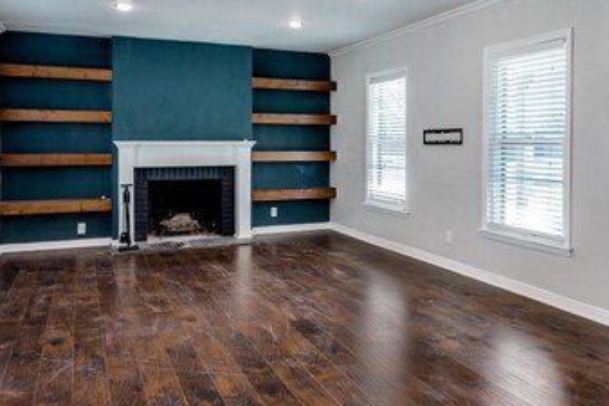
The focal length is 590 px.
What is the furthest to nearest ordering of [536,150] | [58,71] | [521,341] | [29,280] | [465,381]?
[58,71], [29,280], [536,150], [521,341], [465,381]

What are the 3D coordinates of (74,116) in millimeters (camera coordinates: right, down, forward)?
(-2625, -1016, 6968)

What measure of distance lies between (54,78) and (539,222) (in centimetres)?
552

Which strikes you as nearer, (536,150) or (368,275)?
(536,150)

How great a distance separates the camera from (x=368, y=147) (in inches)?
289

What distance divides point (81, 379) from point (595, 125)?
3.63 m

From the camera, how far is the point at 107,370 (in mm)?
3457

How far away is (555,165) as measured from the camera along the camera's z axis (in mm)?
4454

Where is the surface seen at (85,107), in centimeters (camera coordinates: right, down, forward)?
(-259, -116, 720)

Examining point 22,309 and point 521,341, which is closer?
point 521,341

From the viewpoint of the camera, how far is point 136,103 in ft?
23.5

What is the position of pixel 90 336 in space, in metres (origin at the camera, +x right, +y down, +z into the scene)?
(-1.36, 0.84, 4.04)

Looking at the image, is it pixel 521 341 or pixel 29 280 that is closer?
pixel 521 341

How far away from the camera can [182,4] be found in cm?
540

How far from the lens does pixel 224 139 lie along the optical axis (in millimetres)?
7571

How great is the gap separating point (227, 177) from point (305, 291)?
288cm

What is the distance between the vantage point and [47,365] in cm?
357

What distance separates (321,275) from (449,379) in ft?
8.33

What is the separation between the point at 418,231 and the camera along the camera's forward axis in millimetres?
6330

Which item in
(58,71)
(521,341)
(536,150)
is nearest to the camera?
(521,341)

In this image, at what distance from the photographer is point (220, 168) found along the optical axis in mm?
7555

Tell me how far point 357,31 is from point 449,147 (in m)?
1.83

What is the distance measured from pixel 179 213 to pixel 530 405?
5.66 m
